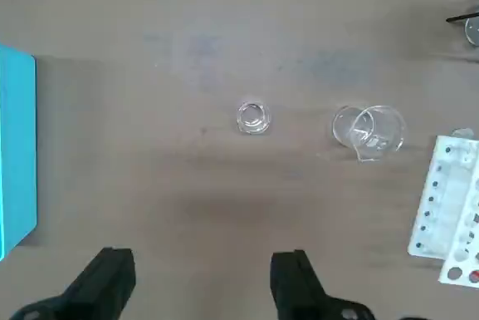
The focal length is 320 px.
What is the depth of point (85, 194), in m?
0.565
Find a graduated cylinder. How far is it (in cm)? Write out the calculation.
Position in the image: (369, 130)
Opposite edges: (332, 133), (404, 133)
Apparent size = 404 - 332 = 72 px
True size ~ 12.5 cm
Depth = focal length * true size / apparent size = 320 * 12.5 / 72 = 55.6 cm
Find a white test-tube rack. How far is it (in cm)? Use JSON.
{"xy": [456, 218], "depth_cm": 50.4}
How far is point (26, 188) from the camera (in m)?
0.529
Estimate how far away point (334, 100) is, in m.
0.535
